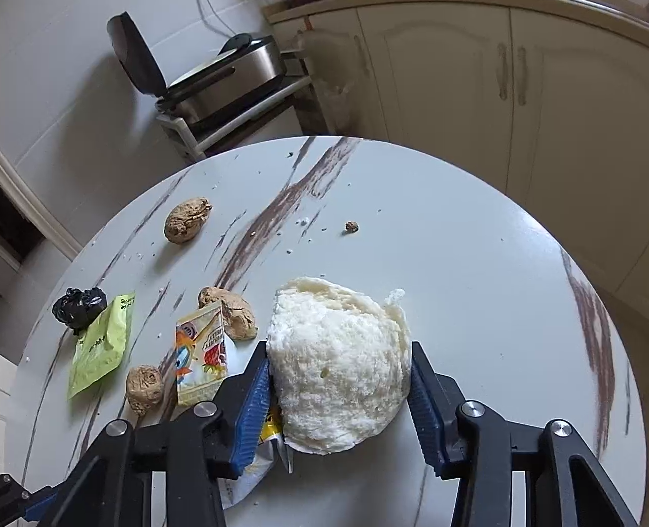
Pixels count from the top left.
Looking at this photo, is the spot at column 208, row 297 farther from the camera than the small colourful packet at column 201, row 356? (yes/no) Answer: Yes.
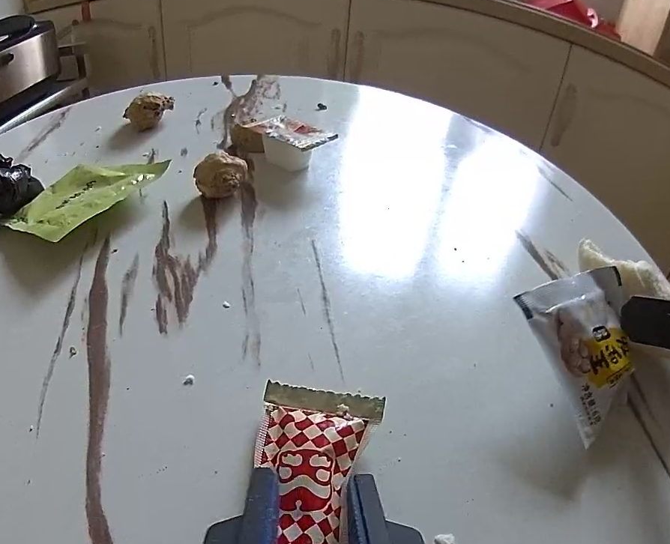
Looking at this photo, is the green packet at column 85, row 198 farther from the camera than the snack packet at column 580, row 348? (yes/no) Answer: Yes.
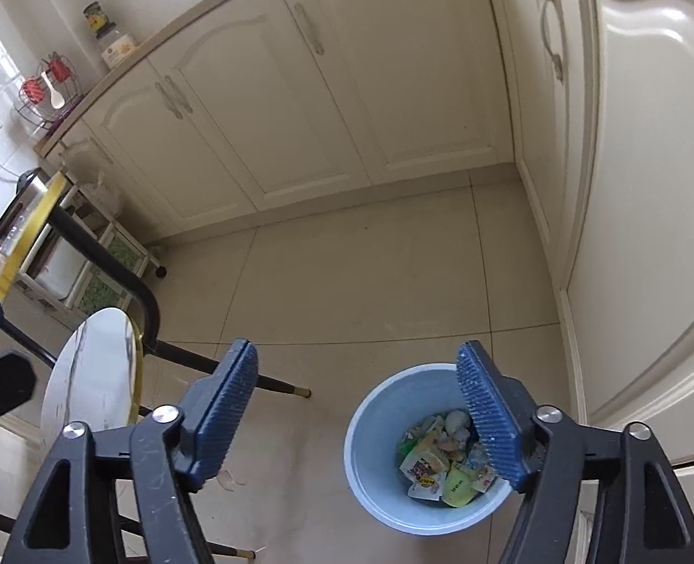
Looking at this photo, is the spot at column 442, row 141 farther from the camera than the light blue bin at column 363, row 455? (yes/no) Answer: Yes.
